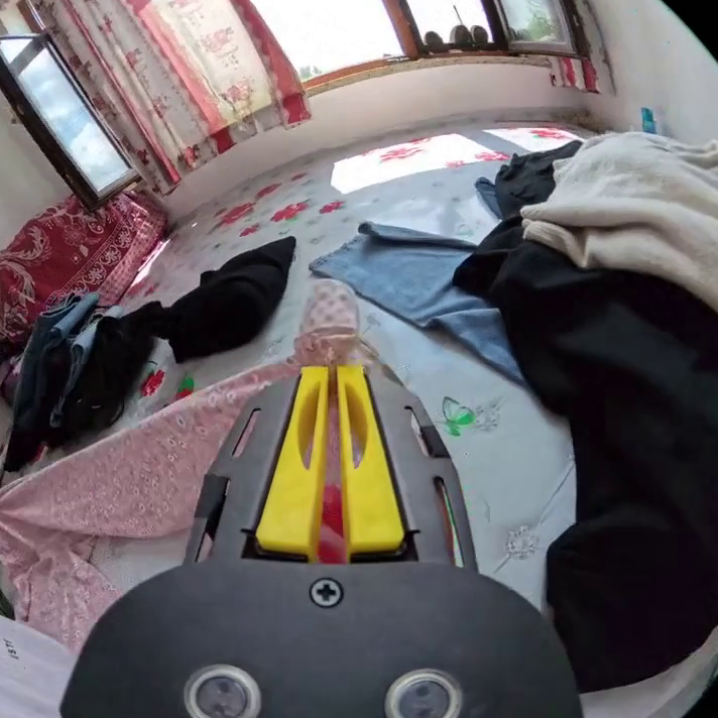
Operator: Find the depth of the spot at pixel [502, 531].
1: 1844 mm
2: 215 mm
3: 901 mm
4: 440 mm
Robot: 2
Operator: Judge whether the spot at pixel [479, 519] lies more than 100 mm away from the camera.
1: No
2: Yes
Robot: 2
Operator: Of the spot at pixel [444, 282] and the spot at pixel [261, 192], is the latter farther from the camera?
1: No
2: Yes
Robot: 2
